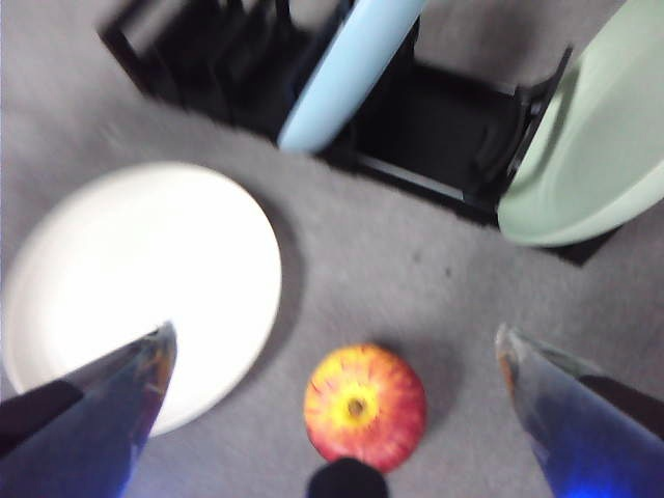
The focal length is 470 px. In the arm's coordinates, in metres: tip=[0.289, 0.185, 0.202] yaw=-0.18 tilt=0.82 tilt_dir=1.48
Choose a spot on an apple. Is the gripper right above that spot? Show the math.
Apple: pixel (365, 399)
Where the gripper would land: (359, 399)
Error right in the image ~ 0.003 m
Error up in the image ~ 0.000 m
Image right, in the arm's axes = (cos(yaw), sin(yaw)) = (cos(-0.18), sin(-0.18)) = (0.984, -0.179)
Image up, in the arm's axes = (-sin(yaw), cos(yaw)) = (0.179, 0.984)
Move = error right * image right + error up * image up = 0.003 * (0.984, -0.179) + 0.000 * (0.179, 0.984) = (0.003, -0.001) m
Target = tip + move = (0.289, 0.185) + (0.003, -0.001) = (0.292, 0.184) m
Distance to move = sqrt(0.003**2 + (-0.001)**2) = 0.003 m
Lined up (within 0.02 m)? 0.003 < 0.02, so yes
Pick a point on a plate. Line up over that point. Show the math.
Plate: pixel (160, 243)
Where the gripper would land: (359, 399)
Error right in the image ~ -0.157 m
Error up in the image ~ 0.124 m
Image right, in the arm's axes = (cos(yaw), sin(yaw)) = (cos(-0.18), sin(-0.18)) = (0.984, -0.179)
Image up, in the arm's axes = (-sin(yaw), cos(yaw)) = (0.179, 0.984)
Move = error right * image right + error up * image up = -0.157 * (0.984, -0.179) + 0.124 * (0.179, 0.984) = (-0.132, 0.150) m
Target = tip + move = (0.289, 0.185) + (-0.132, 0.150) = (0.157, 0.335) m
Distance to move = sqrt((-0.132)**2 + 0.150**2) = 0.200 m
Lined up already (within 0.02 m)? 0.200 >= 0.02, so no
